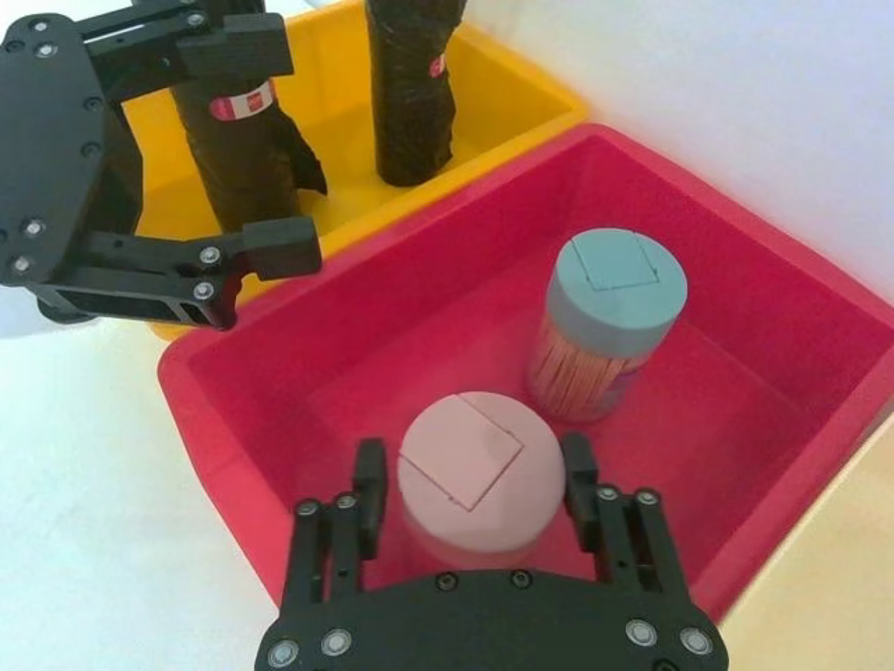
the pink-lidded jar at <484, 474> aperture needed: 4.3 cm
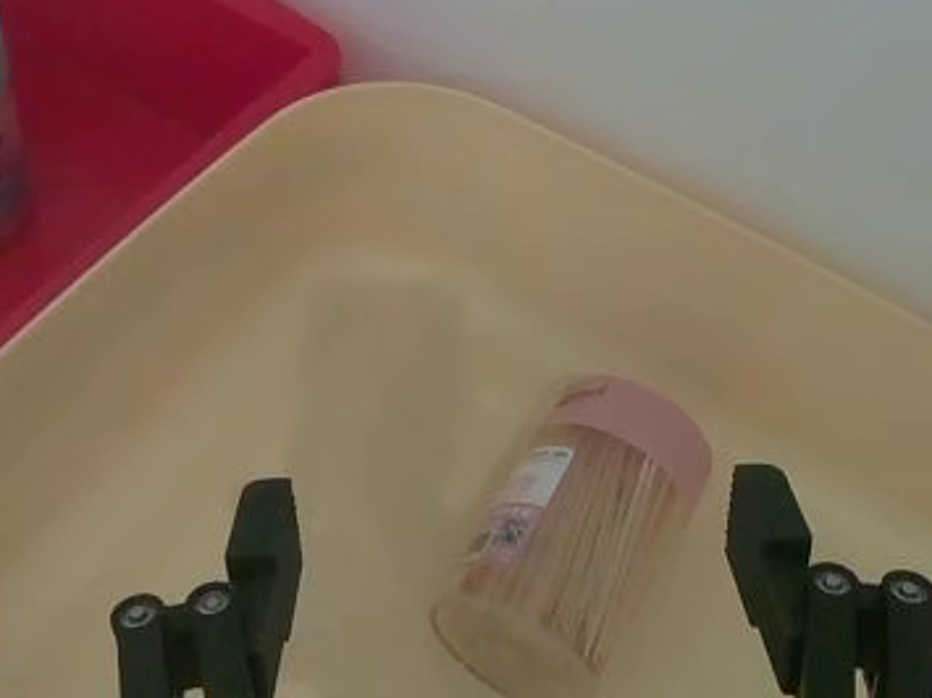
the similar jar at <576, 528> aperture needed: 4.6 cm
